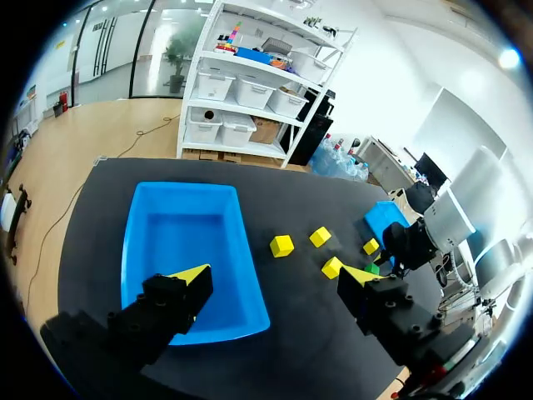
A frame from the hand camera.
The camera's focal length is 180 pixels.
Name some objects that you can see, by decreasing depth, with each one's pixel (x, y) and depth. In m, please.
1. plastic water bottle: [326, 145], 1.941 m
2. white metal shelf: [274, 150], 1.792 m
3. cardboard box: [266, 129], 1.658 m
4. cardboard box: [228, 157], 1.621 m
5. cardboard box: [204, 154], 1.517 m
6. cardboard box: [191, 154], 1.457 m
7. clear plastic storage bin: [236, 130], 1.406 m
8. clear plastic storage bin: [199, 129], 1.289 m
9. white metal shelf: [230, 104], 1.187 m
10. clear plastic storage bin: [251, 92], 1.175 m
11. white metal shelf: [241, 61], 0.956 m
12. blue plastic tray: [382, 214], 0.476 m
13. yellow cube: [371, 247], 0.417 m
14. yellow cube: [321, 235], 0.362 m
15. green cube: [372, 268], 0.355 m
16. yellow cube: [331, 269], 0.316 m
17. yellow cube: [281, 246], 0.305 m
18. blue plastic tray: [171, 227], 0.266 m

